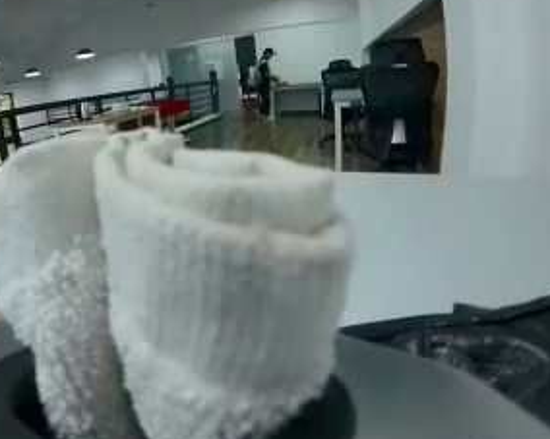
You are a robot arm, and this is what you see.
**Question:** Which sits further from the lens, the spot at pixel x=380, y=289 or the spot at pixel x=115, y=86?
**Answer:** the spot at pixel x=115, y=86

**Question:** depth of the spot at pixel x=107, y=51
Give it in metres.
**Answer:** 3.79 m

**Question:** What distance is the spot at pixel x=326, y=41 from the camera at in metres?
**Answer:** 4.99 m

